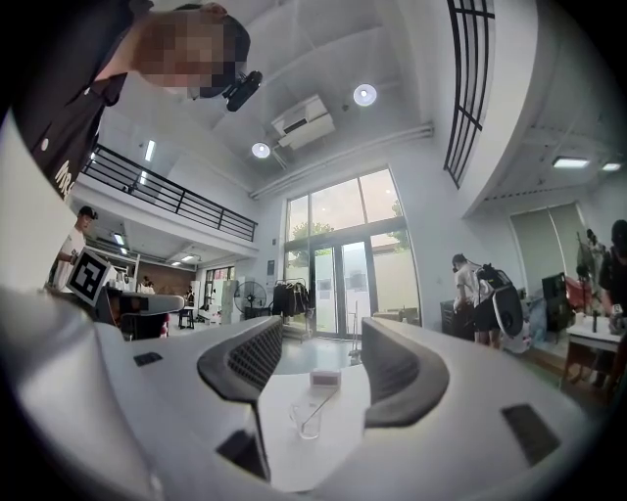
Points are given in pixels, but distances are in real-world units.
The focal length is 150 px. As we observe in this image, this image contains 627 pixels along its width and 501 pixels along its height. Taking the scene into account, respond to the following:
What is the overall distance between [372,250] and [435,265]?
1378mm

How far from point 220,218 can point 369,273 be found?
4.416 m

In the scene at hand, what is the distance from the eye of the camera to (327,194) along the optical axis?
172.69 inches

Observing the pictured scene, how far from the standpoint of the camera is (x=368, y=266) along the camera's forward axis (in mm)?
3244

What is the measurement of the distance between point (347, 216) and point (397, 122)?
10.640 ft

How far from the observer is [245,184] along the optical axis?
486.0 cm

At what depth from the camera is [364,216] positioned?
139.98 inches

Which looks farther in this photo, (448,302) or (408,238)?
(408,238)

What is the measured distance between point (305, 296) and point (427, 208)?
11.317 feet

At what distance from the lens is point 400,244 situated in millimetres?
3022

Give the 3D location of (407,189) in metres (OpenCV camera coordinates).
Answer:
(2.040, -1.314, 2.974)

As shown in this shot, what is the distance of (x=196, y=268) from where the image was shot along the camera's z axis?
6.736 m

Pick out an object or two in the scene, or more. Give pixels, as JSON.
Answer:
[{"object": "spoon", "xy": [320, 405]}, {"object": "cup", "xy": [304, 420]}]

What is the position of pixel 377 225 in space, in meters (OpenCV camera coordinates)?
(1.401, -0.490, 3.333)

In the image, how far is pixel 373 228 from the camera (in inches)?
132.50

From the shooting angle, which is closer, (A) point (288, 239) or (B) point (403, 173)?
(B) point (403, 173)

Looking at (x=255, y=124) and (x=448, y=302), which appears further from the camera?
(x=255, y=124)

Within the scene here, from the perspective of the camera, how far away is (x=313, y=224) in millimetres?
4308
